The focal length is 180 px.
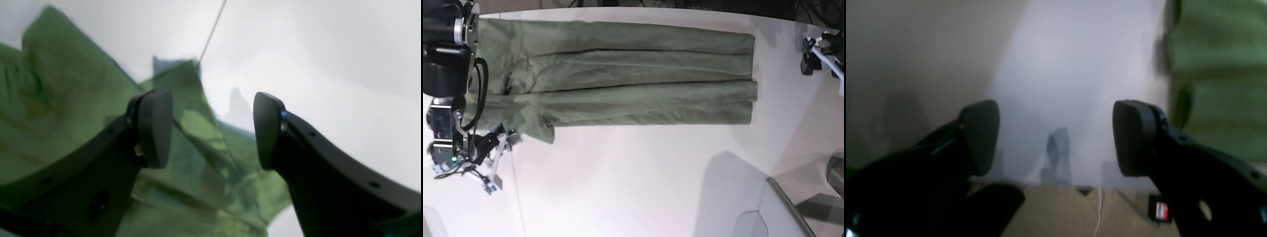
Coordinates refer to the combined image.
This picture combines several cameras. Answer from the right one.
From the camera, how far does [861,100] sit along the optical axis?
0.231 meters

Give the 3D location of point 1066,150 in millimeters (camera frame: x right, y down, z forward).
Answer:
(8, 35, 210)

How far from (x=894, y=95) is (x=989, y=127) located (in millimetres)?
224

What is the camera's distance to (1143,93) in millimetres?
198

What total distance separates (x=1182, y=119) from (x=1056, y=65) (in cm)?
15.0

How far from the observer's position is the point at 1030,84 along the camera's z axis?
20.8 cm

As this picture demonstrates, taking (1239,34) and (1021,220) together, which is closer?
(1239,34)

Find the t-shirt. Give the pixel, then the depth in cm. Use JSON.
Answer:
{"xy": [1218, 82], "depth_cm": 19.1}

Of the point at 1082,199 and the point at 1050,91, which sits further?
the point at 1082,199

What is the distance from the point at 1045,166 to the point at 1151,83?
0.155m

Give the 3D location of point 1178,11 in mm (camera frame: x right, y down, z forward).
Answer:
(127, -117, 190)

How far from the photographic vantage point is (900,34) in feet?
0.721

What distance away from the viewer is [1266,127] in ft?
0.618

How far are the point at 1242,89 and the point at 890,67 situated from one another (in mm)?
415

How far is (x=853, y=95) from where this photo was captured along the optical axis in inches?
9.14

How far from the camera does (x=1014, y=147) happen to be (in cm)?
21.5

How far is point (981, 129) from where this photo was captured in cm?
8.4
